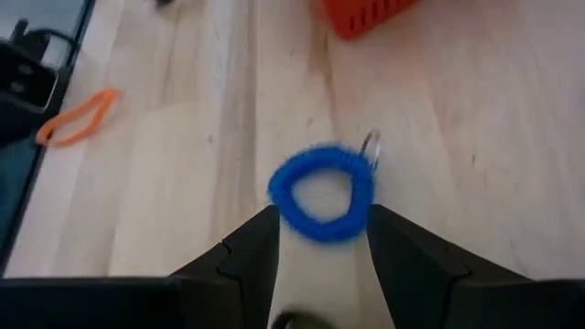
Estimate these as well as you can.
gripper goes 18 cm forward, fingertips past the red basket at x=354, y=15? yep
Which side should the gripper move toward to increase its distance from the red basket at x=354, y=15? left
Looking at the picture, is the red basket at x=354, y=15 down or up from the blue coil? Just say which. up
